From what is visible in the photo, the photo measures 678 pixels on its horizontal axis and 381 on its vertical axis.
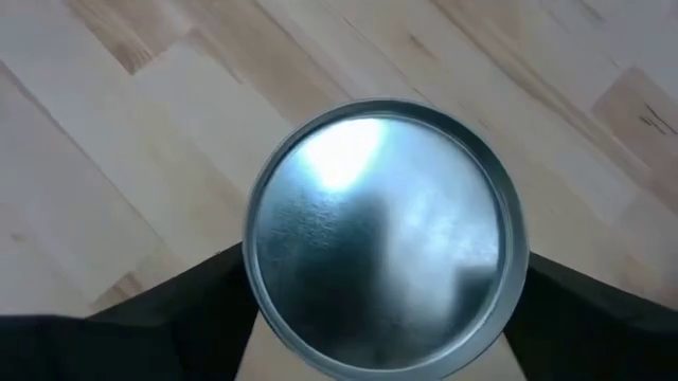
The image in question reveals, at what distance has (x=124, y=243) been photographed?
169 mm

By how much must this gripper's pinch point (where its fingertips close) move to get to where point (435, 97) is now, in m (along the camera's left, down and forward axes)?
(-0.039, -0.072, 0.083)

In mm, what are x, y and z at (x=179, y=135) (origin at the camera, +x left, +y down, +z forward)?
(87, -30, 179)

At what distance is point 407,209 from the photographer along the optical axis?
77 millimetres

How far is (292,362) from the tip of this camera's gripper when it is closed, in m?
0.094

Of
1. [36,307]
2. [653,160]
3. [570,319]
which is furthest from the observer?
[653,160]

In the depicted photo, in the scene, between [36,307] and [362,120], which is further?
[36,307]

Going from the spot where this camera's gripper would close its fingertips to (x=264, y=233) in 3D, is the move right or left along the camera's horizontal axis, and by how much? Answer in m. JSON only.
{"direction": "left", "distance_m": 0.029}

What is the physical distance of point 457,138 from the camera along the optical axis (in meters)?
0.079

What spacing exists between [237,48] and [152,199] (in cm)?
9.3

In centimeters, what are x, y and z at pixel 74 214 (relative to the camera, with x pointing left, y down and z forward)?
(13.6, 1.0, 17.0)

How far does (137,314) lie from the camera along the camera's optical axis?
5.8 centimetres

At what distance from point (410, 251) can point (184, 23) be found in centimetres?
18.6

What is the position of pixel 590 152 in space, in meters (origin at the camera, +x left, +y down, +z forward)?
(-0.138, -0.023, 0.194)

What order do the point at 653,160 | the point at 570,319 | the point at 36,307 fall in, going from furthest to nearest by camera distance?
the point at 653,160, the point at 36,307, the point at 570,319

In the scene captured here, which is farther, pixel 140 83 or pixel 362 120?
pixel 140 83

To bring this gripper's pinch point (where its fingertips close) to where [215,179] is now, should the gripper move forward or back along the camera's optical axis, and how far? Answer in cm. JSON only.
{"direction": "forward", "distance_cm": 6.8}

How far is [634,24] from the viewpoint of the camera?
0.207m

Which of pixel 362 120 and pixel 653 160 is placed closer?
pixel 362 120

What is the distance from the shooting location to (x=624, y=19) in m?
0.207

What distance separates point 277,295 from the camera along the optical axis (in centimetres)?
7.5

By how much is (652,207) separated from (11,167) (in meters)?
0.341

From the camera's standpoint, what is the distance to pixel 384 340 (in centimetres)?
7.3

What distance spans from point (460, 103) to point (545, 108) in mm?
50

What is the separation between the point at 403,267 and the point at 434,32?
16.8 cm

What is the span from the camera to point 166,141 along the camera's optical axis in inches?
7.01

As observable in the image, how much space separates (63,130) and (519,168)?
0.794 ft
